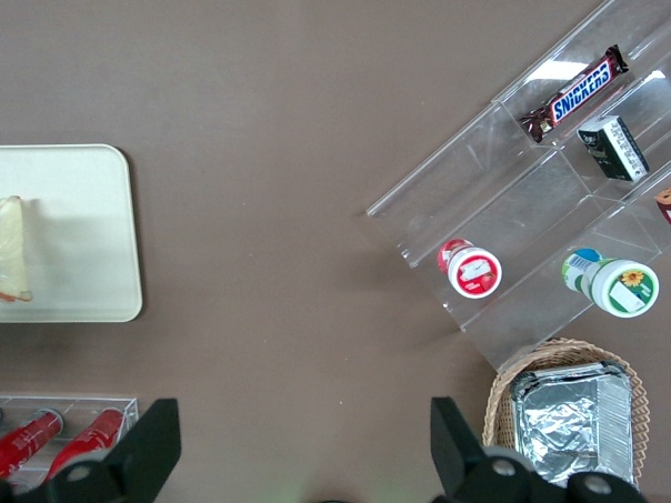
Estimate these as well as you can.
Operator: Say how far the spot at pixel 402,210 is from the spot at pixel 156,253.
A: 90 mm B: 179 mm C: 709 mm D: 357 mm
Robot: D: 357 mm
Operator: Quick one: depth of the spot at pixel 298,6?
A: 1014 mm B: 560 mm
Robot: B: 560 mm
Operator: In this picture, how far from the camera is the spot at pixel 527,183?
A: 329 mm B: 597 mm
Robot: B: 597 mm
